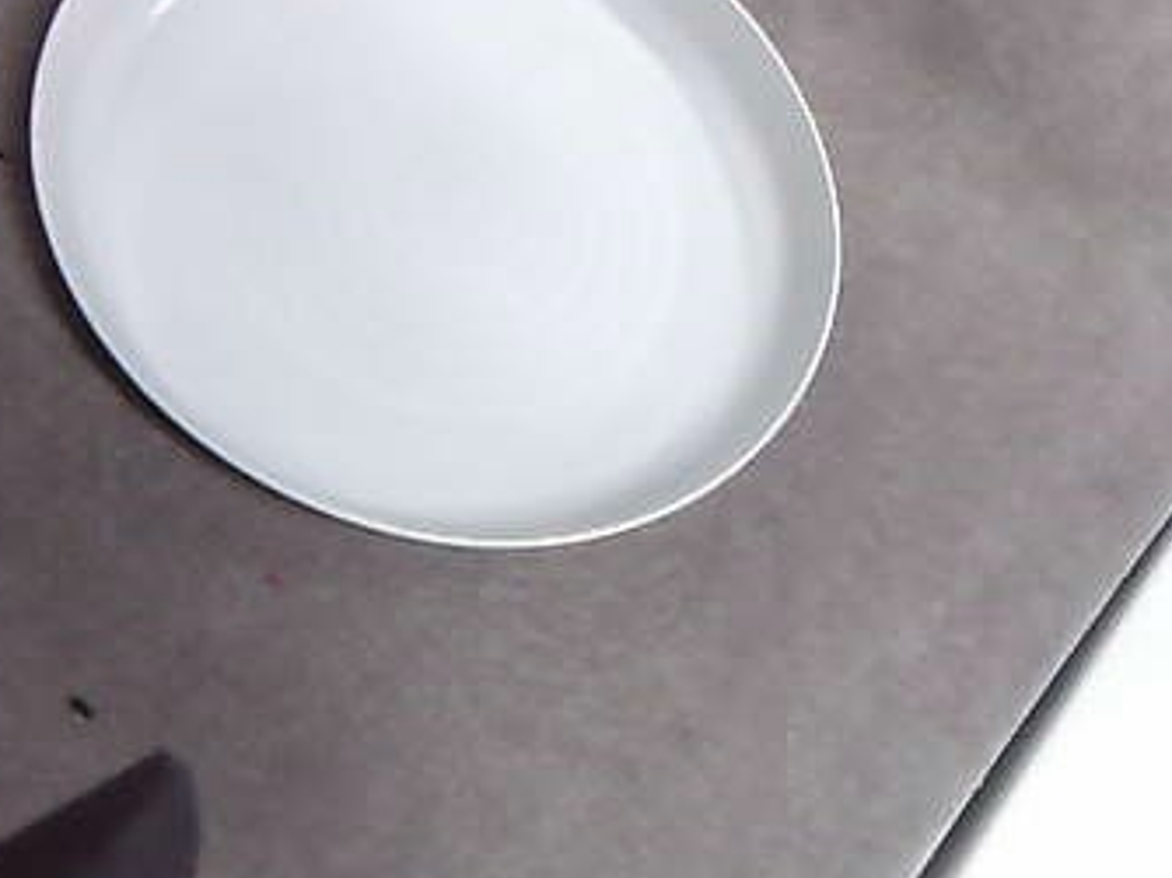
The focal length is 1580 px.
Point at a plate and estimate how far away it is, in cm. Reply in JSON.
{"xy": [435, 180], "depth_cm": 38.3}
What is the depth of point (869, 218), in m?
0.436
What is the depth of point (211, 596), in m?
0.328
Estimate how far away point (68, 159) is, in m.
0.343
